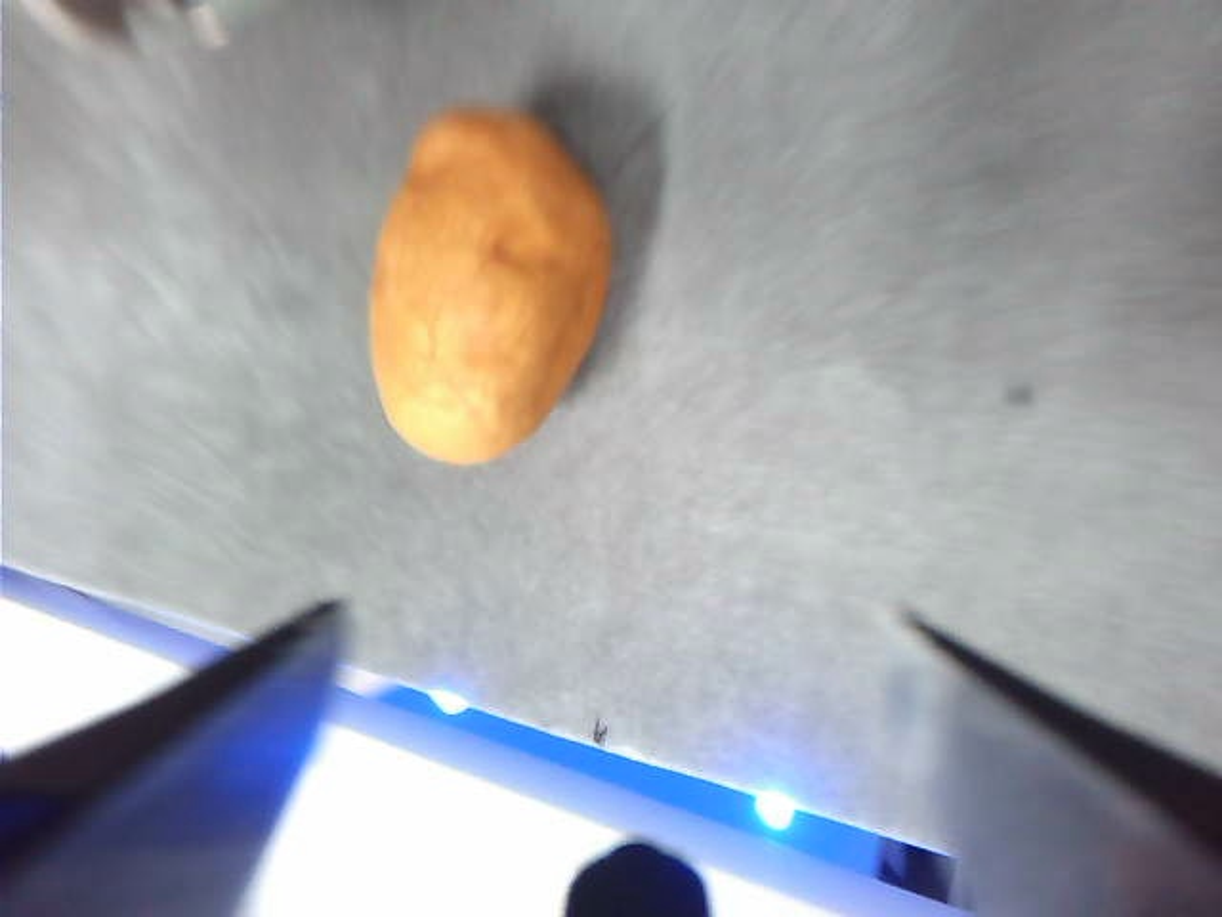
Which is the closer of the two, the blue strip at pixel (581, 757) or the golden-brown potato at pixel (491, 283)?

golden-brown potato

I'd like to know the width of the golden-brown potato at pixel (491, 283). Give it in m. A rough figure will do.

0.06

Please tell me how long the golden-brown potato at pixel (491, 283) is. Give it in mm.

93

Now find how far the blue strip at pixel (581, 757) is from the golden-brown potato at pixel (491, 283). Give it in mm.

164

